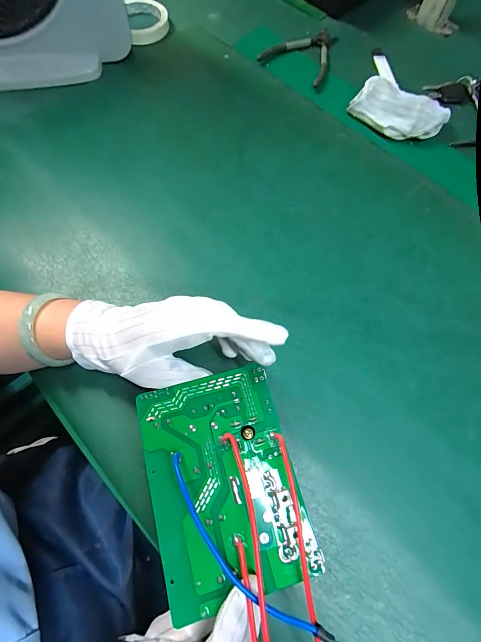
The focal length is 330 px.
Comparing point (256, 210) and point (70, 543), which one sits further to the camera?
point (256, 210)

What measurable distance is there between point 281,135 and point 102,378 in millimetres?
402

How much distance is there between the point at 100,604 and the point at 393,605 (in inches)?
10.90

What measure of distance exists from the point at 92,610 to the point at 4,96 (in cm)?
65.9

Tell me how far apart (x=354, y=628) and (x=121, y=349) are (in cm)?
29.4

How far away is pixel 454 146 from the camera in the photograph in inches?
18.30

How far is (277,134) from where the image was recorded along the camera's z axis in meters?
0.464

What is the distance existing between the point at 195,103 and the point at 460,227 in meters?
0.406

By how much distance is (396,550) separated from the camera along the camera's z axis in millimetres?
284

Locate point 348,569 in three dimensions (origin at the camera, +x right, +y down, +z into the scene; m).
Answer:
(0.092, 0.213, 0.278)

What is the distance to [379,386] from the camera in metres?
0.336

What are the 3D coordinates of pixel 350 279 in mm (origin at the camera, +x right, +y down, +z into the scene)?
(129, -48, 382)

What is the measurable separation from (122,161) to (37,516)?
1.430ft

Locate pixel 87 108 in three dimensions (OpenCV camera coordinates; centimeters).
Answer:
(-22.1, -30.6, 46.8)

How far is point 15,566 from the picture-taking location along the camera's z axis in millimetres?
257

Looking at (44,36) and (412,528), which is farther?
(44,36)

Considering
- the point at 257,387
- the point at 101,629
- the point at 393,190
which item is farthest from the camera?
the point at 393,190

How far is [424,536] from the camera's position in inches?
11.41

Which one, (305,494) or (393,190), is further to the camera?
(393,190)

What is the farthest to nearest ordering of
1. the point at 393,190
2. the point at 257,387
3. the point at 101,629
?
1. the point at 393,190
2. the point at 101,629
3. the point at 257,387

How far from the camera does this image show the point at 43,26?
0.450 m

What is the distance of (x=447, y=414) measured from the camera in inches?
12.91

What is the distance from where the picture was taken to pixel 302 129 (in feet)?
1.525
